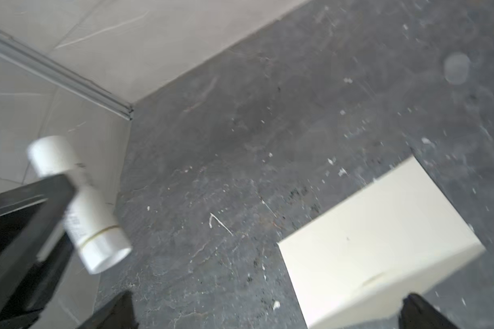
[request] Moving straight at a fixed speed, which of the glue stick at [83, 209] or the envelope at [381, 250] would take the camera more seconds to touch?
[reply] the envelope
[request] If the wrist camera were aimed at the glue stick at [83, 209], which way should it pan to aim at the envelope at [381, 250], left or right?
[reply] right
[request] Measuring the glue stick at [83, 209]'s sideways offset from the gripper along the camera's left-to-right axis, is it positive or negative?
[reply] negative
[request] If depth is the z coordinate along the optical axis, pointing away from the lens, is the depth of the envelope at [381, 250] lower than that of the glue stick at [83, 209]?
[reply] no
